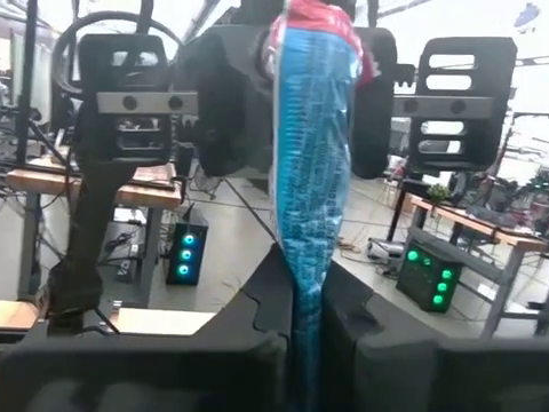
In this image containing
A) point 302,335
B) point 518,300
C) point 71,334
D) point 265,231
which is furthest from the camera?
point 265,231

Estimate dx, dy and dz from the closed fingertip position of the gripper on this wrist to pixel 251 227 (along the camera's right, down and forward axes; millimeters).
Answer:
(-318, 256, 4743)

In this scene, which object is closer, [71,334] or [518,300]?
[71,334]

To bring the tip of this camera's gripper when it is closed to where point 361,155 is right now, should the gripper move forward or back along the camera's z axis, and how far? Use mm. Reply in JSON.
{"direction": "forward", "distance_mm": 59}

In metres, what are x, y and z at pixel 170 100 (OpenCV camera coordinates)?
(-0.049, -0.050, 0.174)

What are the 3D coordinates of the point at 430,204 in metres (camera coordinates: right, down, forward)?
(1.528, -0.019, 3.686)

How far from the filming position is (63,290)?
589 mm

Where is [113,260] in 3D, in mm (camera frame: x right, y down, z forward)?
(-1106, 372, 2509)

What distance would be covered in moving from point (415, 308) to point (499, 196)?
1.277 m

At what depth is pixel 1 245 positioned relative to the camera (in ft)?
9.180

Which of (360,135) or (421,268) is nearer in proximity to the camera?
(360,135)

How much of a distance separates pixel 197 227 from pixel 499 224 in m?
2.601

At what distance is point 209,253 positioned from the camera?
11.950 ft

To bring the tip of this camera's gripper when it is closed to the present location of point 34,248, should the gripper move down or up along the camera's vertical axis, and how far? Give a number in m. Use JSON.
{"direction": "down", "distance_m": 0.196}

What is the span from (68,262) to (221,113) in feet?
1.709

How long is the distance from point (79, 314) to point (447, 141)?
627 mm

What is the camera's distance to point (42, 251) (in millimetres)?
1918

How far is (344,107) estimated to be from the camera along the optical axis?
0.285ft

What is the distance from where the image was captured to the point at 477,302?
351.3 cm

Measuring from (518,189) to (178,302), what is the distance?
3066 mm

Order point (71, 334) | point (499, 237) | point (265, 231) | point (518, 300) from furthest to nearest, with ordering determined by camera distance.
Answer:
point (265, 231)
point (518, 300)
point (499, 237)
point (71, 334)

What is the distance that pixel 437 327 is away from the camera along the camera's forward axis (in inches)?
122.23

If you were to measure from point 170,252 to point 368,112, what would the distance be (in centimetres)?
278.3

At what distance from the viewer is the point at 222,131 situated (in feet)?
0.575

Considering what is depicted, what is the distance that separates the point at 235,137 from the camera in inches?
6.83

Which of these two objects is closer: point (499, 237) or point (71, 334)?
point (71, 334)

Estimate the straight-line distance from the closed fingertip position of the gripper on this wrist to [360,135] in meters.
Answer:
0.081
